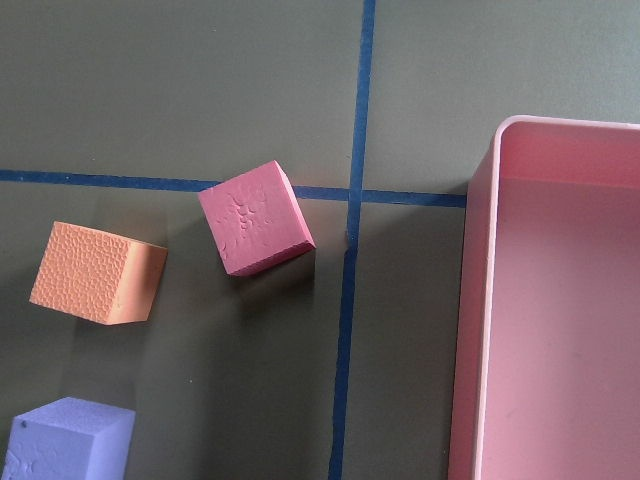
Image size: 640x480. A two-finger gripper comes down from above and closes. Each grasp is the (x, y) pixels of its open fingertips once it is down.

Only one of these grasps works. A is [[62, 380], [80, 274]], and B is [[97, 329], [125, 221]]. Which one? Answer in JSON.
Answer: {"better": "B", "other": "finger_hits_object"}

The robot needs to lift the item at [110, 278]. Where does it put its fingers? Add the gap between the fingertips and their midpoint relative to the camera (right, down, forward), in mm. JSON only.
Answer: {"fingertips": [[92, 325], [112, 221]], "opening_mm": 80, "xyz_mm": [-166, 26, 351]}

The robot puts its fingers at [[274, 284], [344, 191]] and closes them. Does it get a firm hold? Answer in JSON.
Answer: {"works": false, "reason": "slips"}

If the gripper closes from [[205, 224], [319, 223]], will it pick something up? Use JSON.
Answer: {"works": true}

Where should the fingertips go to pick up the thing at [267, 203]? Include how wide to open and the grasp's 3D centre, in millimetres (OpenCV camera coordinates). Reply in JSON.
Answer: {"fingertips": [[211, 244], [312, 202]], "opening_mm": 82, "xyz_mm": [-45, -11, 346]}

